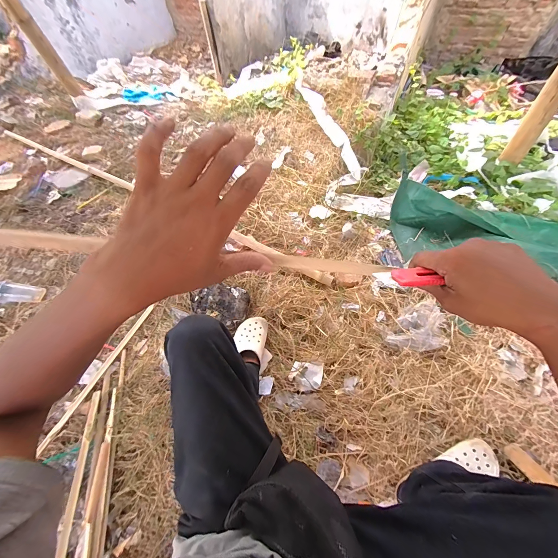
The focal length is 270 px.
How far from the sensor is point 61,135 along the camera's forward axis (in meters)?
1.85

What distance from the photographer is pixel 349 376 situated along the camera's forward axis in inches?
33.23

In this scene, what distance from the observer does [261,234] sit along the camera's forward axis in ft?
4.03

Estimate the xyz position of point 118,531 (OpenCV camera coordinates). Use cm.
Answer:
(-41.6, 65.2, 70.9)

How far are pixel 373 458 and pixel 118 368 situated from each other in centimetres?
83.4

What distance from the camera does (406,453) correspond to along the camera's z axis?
72.6 centimetres

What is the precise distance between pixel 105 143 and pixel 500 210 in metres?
2.29

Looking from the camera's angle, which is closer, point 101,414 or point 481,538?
point 481,538

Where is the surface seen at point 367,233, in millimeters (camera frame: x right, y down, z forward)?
(372, -189, 1149)

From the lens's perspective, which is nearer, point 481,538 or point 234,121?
point 481,538

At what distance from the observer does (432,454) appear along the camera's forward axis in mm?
720

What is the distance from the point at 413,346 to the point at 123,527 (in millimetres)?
931

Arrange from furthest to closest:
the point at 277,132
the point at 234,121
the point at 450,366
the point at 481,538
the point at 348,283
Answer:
the point at 234,121 > the point at 277,132 > the point at 348,283 > the point at 450,366 > the point at 481,538

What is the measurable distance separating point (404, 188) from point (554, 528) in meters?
1.08

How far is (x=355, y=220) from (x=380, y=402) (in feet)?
2.40

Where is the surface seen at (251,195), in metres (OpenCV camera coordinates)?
(-0.024, -0.071, 0.234)

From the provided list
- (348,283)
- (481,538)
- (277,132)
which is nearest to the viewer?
(481,538)

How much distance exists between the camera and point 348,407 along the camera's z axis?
79.0cm

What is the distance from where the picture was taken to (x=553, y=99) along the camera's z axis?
1067mm

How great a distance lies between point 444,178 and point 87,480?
1.73 m

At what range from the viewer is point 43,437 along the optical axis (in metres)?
0.84

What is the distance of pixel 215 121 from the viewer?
1.86 meters

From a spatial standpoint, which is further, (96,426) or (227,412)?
(96,426)
